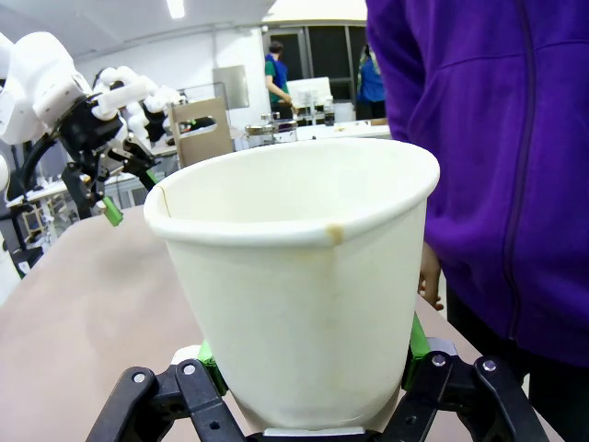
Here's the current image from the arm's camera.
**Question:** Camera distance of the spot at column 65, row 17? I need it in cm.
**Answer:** 267.3 cm or so.

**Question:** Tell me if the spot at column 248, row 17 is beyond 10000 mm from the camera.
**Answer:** nope

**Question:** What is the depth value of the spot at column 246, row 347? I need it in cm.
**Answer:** Depth: 7.9 cm.

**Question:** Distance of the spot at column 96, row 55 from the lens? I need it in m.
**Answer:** 4.819 m from the camera.

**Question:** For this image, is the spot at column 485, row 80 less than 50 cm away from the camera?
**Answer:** yep

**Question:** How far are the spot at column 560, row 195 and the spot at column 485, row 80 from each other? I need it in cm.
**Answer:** Roughly 10.7 cm in a straight line.

